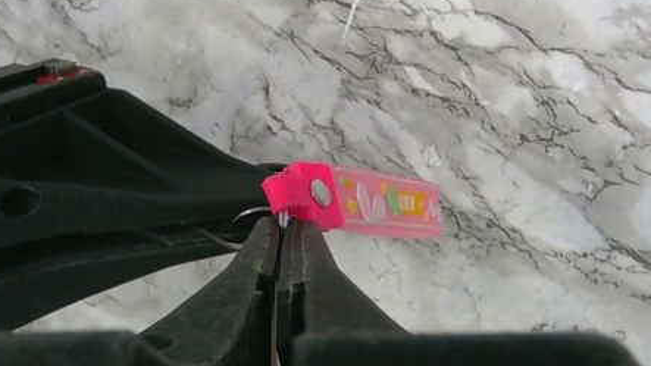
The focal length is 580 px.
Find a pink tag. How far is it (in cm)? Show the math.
Position in the image: (373, 203)
Opposite edges: (351, 229), (357, 169)
Size in pixels = √((357 − 351)² + (229 − 169)²) = 60 px
True size ≈ 1.8 cm
Distance = focal length × true size ÷ size in pixels = 580 × 1.8 ÷ 60 = 17.4 cm
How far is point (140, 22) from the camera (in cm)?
31.5
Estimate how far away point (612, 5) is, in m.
0.249
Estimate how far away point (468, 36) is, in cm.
26.8
